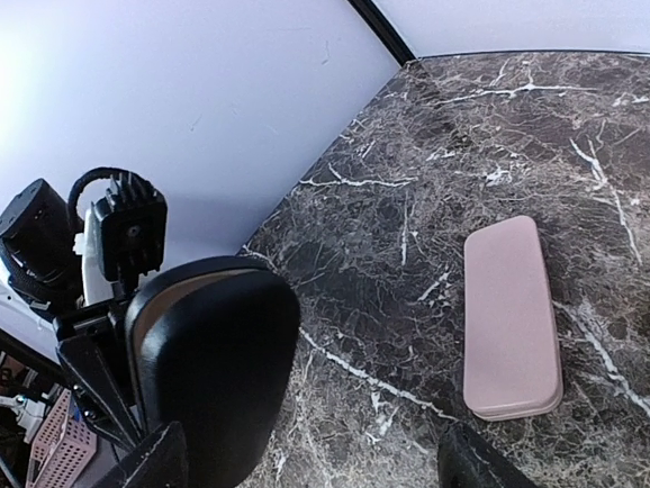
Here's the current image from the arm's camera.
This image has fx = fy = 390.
What distance is the point at 439,276 from the camera at? Give it in cm. Answer in JSON.
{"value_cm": 36.6}

So is the point at 42,348 further from the camera than 40cm, would you say? Answer in JSON.
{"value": true}

Say which is more distant from the camera: the point at 277,477 or the point at 522,262. Answer in JSON.
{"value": "point at 277,477"}

What's the distance to the point at 499,66 from the camera position? Give it in cm. Answer in JSON.
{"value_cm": 50.5}

Guess how far the point at 100,53 is from the lens. Give it in cm. Answer in JSON.
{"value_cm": 53.3}

Estimate the camera's range to the point at 358,391. Give it in cm. Answer in JSON.
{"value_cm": 34.5}

Kindly provide the distance between the point at 439,276 and the point at 358,391. Give it in cm. Answer in JSON.
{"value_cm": 13.6}

